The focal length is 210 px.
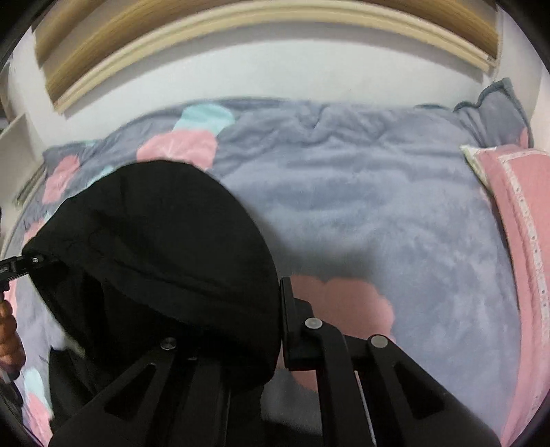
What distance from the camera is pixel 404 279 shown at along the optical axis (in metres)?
0.21

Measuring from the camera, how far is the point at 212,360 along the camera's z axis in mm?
63

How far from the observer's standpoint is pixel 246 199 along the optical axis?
0.30 meters

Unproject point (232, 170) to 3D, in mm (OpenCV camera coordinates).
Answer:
(-69, -98, 341)

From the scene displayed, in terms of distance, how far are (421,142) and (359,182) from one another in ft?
0.63

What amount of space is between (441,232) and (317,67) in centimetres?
41.3

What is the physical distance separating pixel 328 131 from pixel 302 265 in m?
0.26

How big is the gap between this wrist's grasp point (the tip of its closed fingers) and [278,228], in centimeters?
15.0

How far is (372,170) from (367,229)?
111mm

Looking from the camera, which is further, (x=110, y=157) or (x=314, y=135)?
(x=110, y=157)

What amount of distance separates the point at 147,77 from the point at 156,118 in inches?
4.90

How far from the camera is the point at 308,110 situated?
0.39 meters

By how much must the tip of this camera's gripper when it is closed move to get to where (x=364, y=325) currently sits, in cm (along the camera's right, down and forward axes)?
(9.5, 6.6, 6.5)

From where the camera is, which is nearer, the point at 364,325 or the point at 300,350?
the point at 300,350

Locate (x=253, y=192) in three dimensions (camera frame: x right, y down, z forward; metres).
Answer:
(-0.030, -0.054, 0.309)

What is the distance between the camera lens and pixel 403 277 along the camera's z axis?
215 mm

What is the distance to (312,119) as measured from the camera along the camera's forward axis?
1.232 ft

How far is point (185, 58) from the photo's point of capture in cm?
34.2

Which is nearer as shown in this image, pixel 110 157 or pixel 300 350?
pixel 300 350

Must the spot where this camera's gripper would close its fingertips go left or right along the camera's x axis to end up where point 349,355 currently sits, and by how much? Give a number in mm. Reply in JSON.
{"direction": "right", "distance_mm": 25}

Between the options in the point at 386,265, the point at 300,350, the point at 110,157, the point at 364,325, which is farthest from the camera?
the point at 110,157

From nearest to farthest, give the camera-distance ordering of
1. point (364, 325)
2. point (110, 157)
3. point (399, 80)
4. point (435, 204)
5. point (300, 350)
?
1. point (300, 350)
2. point (364, 325)
3. point (435, 204)
4. point (399, 80)
5. point (110, 157)

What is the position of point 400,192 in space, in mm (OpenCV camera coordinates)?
(193, -56, 280)

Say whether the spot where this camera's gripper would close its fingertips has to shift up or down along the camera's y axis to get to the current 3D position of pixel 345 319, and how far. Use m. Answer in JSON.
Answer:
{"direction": "down", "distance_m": 0.060}

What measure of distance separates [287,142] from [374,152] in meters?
0.16

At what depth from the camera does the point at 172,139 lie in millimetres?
402

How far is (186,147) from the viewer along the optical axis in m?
0.39
